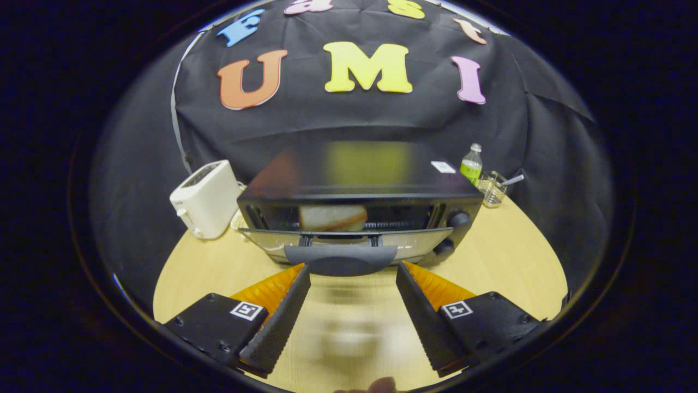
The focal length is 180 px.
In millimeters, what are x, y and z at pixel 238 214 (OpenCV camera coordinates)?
(-329, 37, 433)

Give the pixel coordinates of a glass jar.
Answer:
(492, 189)

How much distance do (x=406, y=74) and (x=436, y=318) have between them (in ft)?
2.677

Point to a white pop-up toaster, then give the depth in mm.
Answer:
[206, 197], 326 mm

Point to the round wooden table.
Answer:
(507,256)

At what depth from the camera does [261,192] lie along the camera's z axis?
20.4 centimetres

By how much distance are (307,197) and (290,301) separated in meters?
0.130

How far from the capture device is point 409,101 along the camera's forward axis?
57.7 centimetres

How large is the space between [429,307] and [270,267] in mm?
332

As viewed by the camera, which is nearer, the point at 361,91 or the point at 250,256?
the point at 250,256

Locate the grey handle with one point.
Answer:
(341, 256)

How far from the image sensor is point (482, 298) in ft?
0.214

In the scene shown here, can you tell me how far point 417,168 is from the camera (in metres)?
0.253

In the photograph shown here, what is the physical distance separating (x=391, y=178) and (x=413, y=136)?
54.2 centimetres

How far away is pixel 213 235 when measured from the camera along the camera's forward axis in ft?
1.188

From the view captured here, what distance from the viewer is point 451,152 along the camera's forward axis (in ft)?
2.285

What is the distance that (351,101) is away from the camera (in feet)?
1.876

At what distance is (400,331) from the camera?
20.2cm

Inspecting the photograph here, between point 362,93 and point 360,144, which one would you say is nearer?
point 360,144

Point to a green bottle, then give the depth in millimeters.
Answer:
(471,165), 395 millimeters

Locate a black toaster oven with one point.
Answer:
[357, 188]

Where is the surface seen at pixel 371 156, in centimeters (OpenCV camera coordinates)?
(3.1, -9.0, 29.2)

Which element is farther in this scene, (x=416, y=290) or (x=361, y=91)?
(x=361, y=91)
